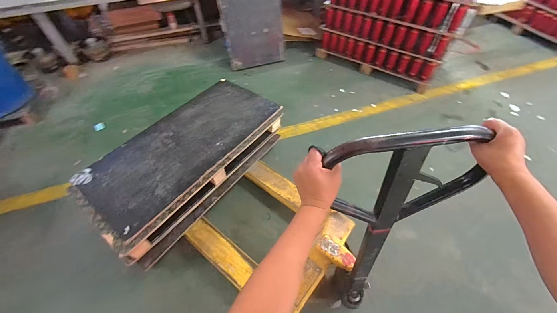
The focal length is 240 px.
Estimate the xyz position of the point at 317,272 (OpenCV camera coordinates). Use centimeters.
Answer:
(17.0, 50.1, 105.5)

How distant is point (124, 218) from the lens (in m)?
1.216

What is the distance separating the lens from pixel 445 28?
2.088 meters

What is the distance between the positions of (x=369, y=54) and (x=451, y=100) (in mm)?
904

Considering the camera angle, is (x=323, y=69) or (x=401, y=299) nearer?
(x=401, y=299)

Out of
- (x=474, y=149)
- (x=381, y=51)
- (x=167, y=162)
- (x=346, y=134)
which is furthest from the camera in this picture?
(x=381, y=51)

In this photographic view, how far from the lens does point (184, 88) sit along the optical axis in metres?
2.534

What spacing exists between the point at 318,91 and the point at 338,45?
68.2cm

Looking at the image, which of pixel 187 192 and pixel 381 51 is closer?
pixel 187 192

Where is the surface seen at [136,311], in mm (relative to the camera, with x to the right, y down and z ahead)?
(-765, 833, 1313)

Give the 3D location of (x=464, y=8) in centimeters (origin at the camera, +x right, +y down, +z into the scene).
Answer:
(160.1, -127.5, 210.1)

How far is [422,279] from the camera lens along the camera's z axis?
1331 millimetres

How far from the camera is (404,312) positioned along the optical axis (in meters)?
1.275

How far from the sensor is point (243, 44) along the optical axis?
2.510 m

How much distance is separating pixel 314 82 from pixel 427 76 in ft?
3.363

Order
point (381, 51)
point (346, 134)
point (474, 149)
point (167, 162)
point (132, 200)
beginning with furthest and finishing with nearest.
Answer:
1. point (381, 51)
2. point (346, 134)
3. point (167, 162)
4. point (132, 200)
5. point (474, 149)

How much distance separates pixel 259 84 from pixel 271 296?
2.189 meters

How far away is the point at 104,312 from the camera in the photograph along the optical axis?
1.250 m

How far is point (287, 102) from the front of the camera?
2.303 m

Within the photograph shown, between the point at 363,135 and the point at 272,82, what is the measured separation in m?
0.962

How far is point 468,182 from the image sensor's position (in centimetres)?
49.2

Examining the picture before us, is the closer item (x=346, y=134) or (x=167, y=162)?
(x=167, y=162)

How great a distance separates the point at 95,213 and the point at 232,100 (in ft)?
3.307
